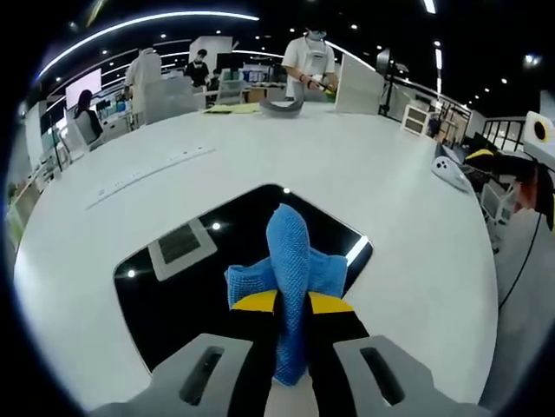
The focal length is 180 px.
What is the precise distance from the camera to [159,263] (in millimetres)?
136

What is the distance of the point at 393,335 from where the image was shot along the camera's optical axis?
10.8 cm

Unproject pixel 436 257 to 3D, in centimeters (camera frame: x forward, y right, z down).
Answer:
(17.2, 19.2, 5.8)

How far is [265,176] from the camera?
0.27 m

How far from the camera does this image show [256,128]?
0.49 metres

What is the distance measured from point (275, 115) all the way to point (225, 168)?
44.5 centimetres

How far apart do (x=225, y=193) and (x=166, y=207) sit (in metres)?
0.08

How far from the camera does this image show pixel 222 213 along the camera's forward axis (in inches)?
7.73

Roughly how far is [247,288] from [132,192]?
0.27m

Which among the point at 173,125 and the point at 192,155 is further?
the point at 173,125

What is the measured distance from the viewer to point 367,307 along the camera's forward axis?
0.13 metres

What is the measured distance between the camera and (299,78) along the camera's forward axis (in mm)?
1206

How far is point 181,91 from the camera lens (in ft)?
3.59

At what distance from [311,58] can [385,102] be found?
0.93m

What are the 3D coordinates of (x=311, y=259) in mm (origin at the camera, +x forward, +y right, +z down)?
(135, 19, 35)

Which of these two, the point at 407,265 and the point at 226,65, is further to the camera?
the point at 226,65

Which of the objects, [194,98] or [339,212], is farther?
[194,98]

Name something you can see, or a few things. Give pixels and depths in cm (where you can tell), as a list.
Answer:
- white worktop [347, 174]: 30.7 cm
- dark rectangular mirror [173, 300]
